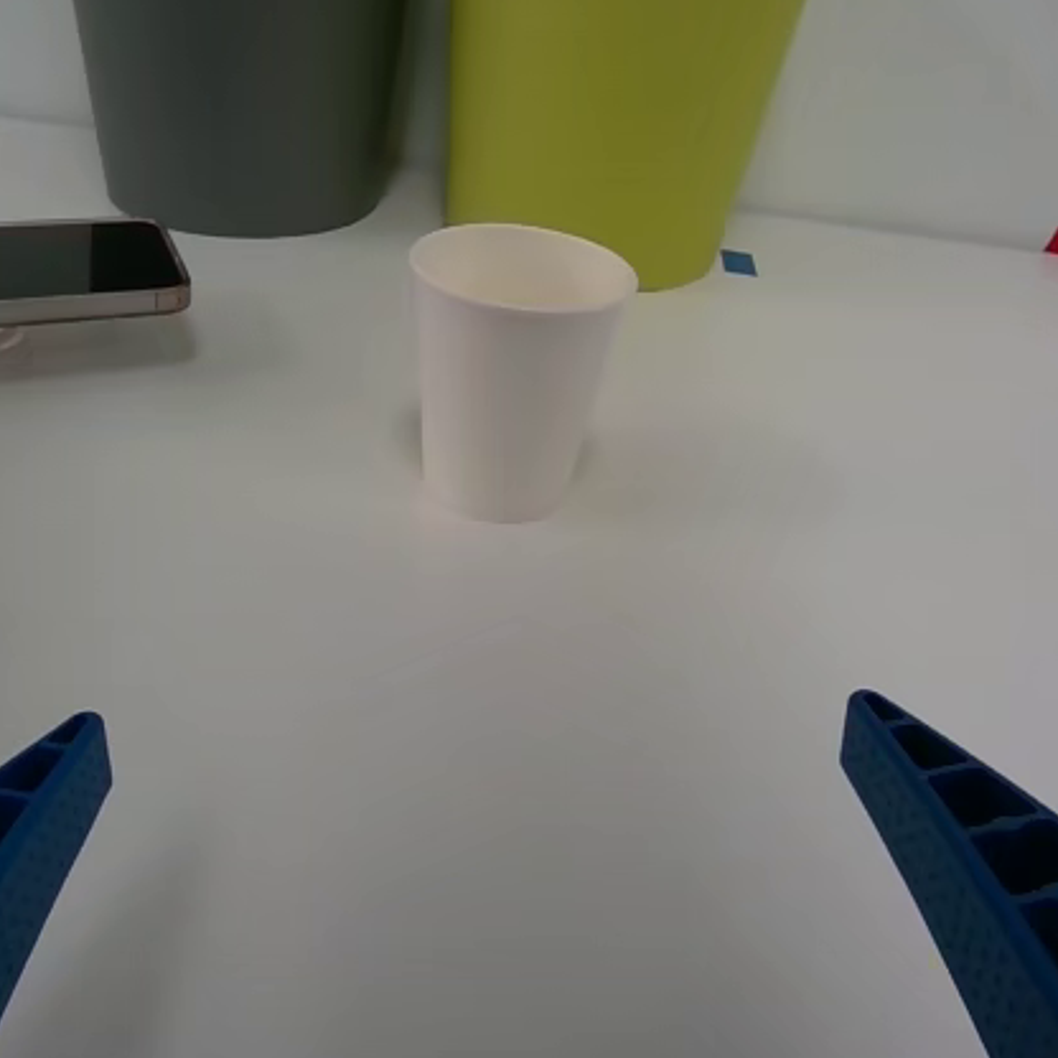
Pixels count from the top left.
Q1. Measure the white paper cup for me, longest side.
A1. 9.9 cm

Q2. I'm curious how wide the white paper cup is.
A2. 5.9 cm

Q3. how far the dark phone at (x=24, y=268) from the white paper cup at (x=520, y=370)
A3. 20.9 cm

